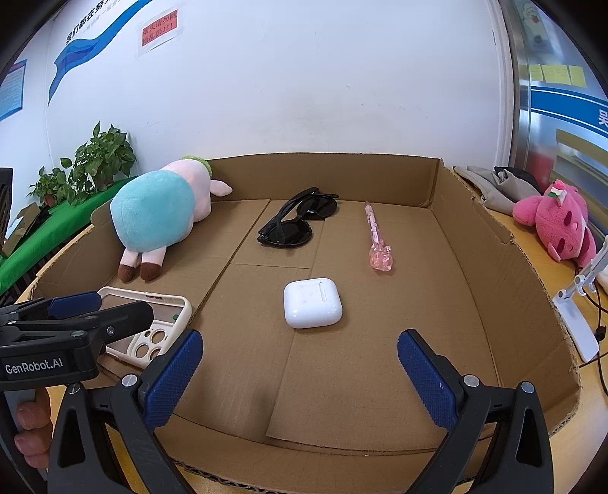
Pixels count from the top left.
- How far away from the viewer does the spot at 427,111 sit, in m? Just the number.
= 0.589
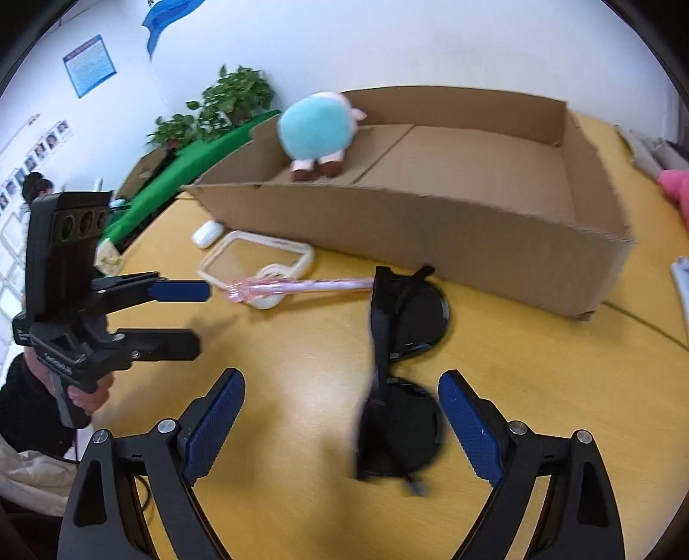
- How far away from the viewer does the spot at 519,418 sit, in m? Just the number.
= 0.126
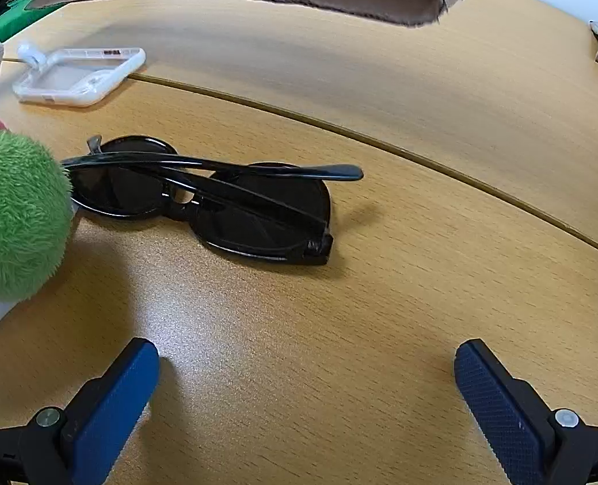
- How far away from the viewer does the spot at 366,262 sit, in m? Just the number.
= 0.138
